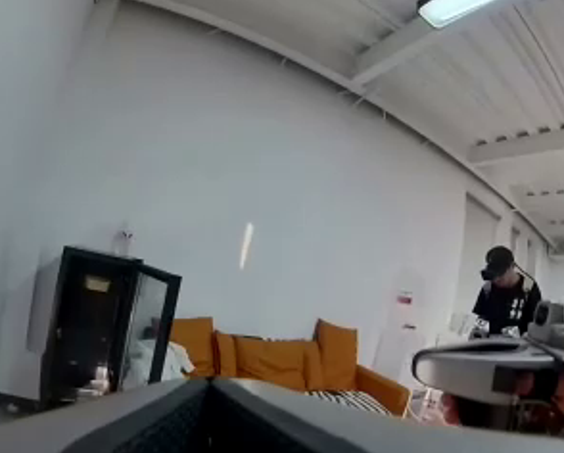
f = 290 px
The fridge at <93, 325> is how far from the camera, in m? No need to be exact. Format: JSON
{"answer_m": 1.19}
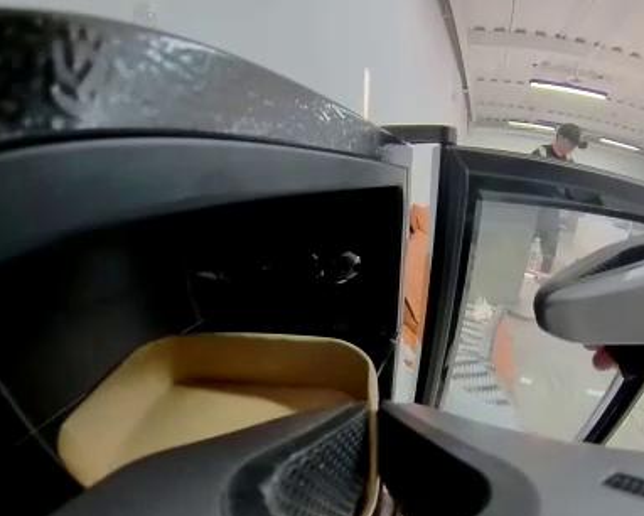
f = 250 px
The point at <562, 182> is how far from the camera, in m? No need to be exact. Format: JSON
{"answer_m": 0.16}
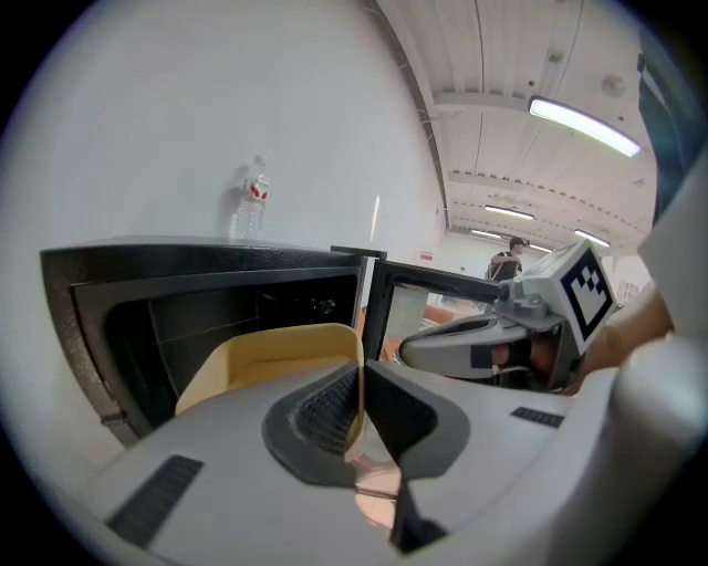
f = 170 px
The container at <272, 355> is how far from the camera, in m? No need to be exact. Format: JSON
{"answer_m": 0.15}
